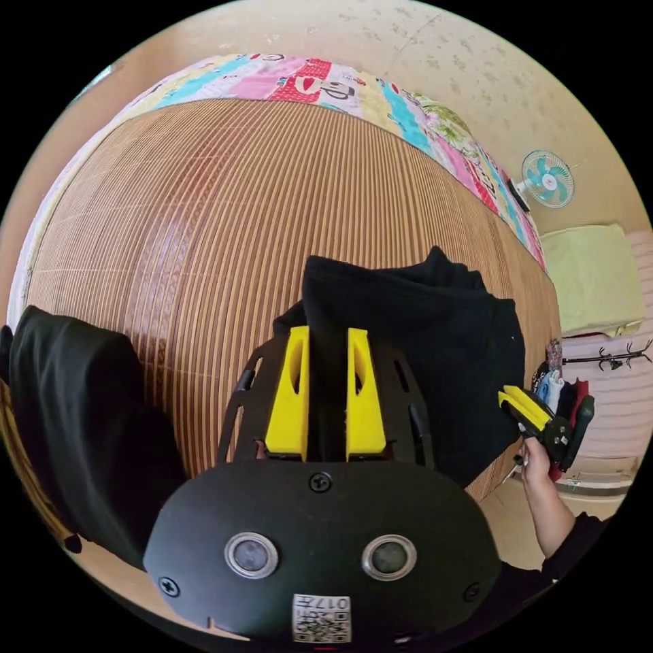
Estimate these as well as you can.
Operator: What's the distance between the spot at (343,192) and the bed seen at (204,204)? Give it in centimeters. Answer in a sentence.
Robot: distance from the spot at (343,192) to the bed seen at (204,204) is roughly 17.7 centimeters
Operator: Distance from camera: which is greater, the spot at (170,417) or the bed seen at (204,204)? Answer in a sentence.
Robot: Comparing the spot at (170,417) with the bed seen at (204,204), the object at greater depth is the bed seen at (204,204).
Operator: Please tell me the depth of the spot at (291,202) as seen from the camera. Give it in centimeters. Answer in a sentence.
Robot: The scene depth at the spot at (291,202) is 19.3 centimeters.
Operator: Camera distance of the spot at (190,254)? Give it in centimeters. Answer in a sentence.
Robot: The estimated depth of the spot at (190,254) from the camera is 15.5 centimeters.
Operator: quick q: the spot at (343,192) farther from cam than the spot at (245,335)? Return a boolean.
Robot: True
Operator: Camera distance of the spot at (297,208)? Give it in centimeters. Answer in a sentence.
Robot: Looking through the camera, the spot at (297,208) is about 19.6 centimeters away.
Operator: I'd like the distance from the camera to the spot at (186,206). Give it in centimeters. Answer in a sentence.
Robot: The z-distance from the camera to the spot at (186,206) is 15.3 centimeters.
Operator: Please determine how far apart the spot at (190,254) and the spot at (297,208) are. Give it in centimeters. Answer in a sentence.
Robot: The 3D distance between the spot at (190,254) and the spot at (297,208) comes to 13.0 centimeters.
